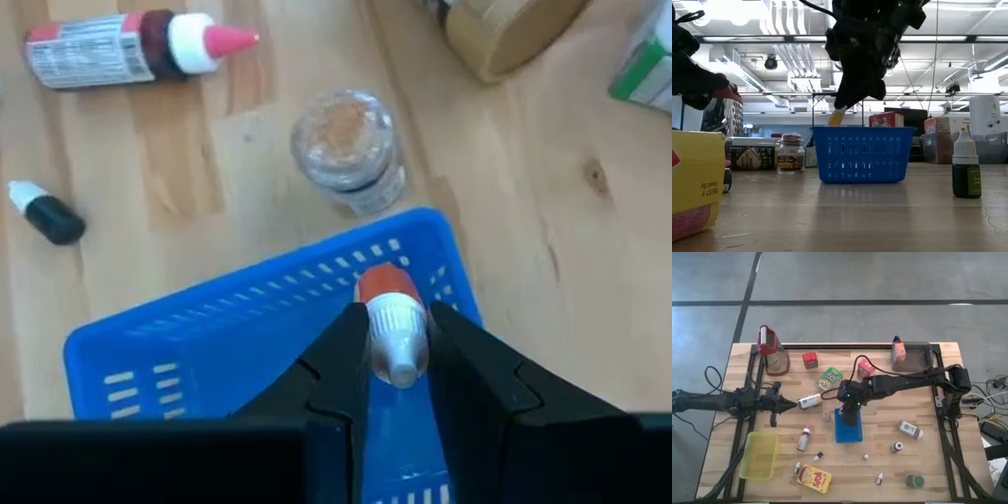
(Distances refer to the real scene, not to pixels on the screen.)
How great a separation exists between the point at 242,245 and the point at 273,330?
0.046m

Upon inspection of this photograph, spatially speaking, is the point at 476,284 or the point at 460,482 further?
the point at 476,284

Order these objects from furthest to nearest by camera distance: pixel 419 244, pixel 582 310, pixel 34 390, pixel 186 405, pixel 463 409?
pixel 34 390 > pixel 186 405 > pixel 582 310 > pixel 419 244 > pixel 463 409

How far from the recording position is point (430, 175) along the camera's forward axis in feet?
0.701

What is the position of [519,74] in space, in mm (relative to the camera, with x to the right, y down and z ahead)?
(87, -84, 208)

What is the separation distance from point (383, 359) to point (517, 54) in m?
0.157

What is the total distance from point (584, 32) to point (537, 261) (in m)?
0.109

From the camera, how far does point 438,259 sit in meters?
0.156

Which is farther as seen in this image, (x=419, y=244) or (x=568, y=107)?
(x=568, y=107)

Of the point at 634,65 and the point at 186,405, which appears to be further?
the point at 186,405

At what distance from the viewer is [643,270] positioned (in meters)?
0.184

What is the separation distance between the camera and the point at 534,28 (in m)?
0.177

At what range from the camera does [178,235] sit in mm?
244

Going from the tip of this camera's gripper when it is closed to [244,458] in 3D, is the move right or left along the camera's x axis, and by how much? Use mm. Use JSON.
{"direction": "left", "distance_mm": 24}

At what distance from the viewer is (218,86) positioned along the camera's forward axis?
0.250m

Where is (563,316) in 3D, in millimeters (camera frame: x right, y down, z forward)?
(98, 27, 191)

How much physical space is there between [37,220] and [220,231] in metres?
0.099

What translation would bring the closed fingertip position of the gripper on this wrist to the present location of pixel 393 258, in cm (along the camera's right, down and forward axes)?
(0.6, -1.5, 7.3)

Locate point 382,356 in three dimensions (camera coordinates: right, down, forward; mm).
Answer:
(10, 22, 96)

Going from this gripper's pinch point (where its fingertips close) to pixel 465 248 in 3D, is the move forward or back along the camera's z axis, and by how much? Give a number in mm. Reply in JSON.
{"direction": "forward", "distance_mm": 97}

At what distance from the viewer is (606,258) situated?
18.9cm

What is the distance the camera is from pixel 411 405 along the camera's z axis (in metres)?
0.200

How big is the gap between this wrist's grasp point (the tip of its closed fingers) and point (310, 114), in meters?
0.095

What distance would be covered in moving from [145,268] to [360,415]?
202 mm

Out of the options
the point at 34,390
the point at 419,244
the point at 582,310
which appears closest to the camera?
the point at 419,244

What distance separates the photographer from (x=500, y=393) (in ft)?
0.206

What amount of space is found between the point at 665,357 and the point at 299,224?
17.1 centimetres
